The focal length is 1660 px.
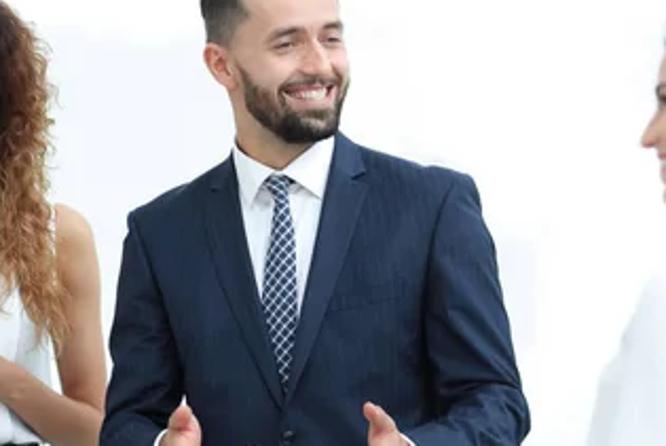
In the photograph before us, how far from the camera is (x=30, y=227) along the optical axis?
3.21 metres

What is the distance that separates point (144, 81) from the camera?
4679mm

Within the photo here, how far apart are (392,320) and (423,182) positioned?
0.80ft

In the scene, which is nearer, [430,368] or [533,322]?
[430,368]

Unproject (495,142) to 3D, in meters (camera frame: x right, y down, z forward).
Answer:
(0.47, -0.23, 4.84)

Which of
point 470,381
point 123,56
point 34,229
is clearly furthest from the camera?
point 123,56

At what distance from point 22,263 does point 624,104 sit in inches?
90.1

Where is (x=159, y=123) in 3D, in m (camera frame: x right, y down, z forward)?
(-0.49, -0.28, 4.69)

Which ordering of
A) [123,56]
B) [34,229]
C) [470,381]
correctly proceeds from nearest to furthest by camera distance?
[470,381] → [34,229] → [123,56]

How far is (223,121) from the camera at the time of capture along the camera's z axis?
15.5 ft

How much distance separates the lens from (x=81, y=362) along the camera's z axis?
328 centimetres

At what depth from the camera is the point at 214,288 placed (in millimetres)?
2660

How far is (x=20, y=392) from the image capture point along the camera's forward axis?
10.0 feet

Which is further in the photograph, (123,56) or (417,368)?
(123,56)

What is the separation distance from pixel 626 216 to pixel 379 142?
0.78m

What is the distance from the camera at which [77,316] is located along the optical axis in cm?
327

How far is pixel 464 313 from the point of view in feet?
8.43

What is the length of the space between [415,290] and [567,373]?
7.79ft

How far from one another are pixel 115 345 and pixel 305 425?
0.39 metres

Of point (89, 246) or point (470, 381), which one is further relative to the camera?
point (89, 246)

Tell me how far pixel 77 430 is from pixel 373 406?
995 millimetres

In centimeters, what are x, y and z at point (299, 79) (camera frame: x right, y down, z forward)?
(-5, -23, 270)

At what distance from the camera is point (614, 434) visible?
6.57 ft
